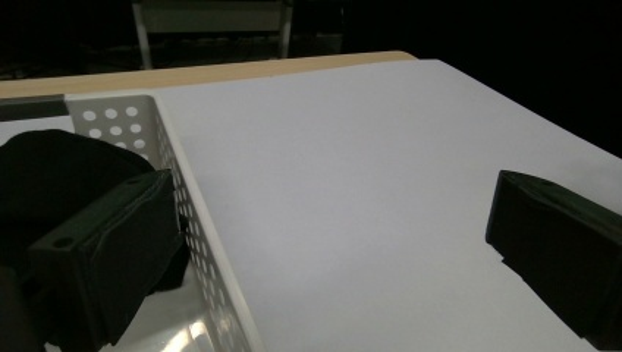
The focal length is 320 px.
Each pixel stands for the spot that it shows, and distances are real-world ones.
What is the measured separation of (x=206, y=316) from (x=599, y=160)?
22.36 inches

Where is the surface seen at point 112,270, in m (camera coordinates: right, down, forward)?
(-0.041, 0.019, 0.064)

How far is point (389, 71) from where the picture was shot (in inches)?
23.05

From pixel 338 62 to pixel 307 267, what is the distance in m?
0.484

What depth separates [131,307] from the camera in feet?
0.231

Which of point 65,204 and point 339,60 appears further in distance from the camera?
point 339,60

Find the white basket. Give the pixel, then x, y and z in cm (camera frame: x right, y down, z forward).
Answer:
(192, 220), at (-7.1, 2.7, 19.0)

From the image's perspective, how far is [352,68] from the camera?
56.6 cm

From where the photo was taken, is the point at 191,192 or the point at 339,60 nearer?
the point at 191,192

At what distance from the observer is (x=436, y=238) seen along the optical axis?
11.86 inches

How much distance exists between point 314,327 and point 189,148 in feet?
0.728

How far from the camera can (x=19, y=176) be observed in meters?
0.178

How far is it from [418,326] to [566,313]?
0.185 meters

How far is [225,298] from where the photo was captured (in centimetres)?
15.4

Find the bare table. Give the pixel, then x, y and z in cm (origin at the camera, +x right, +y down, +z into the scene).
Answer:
(352,169), at (4.7, -0.7, 35.7)

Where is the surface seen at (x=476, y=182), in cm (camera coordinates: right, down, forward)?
(19.6, 0.8, 37.7)

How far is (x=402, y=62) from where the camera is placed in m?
0.629

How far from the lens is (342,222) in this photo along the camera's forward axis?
0.297 m

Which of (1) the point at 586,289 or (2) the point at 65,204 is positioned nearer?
(1) the point at 586,289
